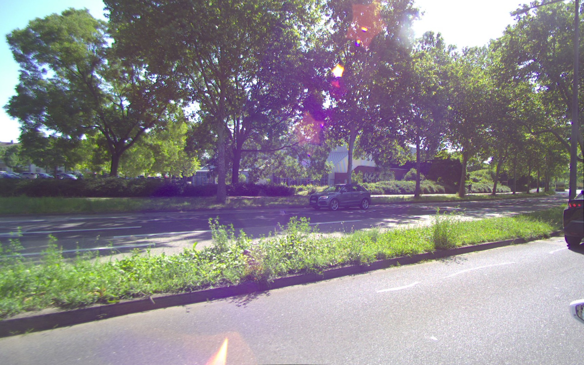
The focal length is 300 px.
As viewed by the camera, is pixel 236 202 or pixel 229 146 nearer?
pixel 236 202

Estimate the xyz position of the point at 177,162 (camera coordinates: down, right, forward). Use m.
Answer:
(-3.00, -16.56, 42.47)

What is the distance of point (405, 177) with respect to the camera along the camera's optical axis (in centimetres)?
5189

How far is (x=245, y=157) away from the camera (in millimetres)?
36807

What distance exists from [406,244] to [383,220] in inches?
233

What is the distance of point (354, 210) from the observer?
1638cm

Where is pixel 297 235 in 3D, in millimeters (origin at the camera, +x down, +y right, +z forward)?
(982, 73, 6065)

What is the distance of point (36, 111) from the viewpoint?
18.7m

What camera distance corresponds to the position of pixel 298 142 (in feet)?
116

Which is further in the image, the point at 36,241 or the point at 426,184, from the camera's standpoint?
the point at 426,184

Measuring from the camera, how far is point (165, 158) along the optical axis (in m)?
33.3

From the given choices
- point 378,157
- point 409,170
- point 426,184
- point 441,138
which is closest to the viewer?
point 378,157

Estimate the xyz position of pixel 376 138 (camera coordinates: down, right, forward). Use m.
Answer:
(-4.43, 8.24, 29.91)

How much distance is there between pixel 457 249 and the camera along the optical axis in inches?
279

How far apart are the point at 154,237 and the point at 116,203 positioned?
31.8ft

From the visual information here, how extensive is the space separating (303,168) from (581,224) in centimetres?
2761

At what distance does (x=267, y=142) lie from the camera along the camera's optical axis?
1100 inches

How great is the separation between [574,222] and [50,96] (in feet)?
88.0

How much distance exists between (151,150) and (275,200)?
2313 cm

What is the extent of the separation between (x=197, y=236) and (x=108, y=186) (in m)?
18.7

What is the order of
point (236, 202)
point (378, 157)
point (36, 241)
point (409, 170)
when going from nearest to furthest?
point (36, 241) → point (236, 202) → point (378, 157) → point (409, 170)

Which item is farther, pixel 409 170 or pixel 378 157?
pixel 409 170

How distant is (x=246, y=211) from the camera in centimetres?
1525
